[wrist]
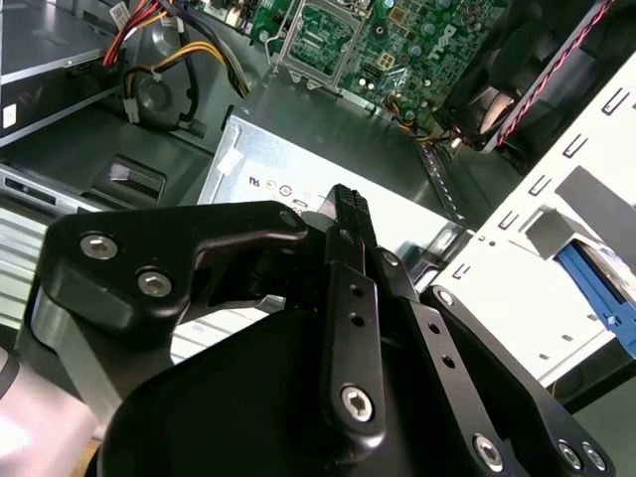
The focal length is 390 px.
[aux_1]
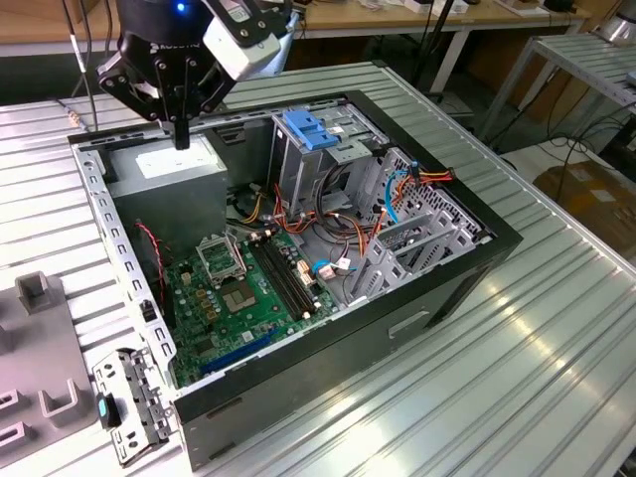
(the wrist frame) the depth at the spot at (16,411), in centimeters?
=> 37.2 cm
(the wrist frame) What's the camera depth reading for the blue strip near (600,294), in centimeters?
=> 30.9 cm
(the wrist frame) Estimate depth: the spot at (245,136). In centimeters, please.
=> 19.7 cm
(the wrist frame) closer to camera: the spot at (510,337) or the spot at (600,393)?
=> The spot at (510,337)
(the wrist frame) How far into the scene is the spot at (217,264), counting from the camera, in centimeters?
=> 9.4 cm
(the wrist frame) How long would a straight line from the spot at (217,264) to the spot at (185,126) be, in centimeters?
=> 28.9 cm
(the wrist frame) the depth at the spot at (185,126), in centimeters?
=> 34.8 cm
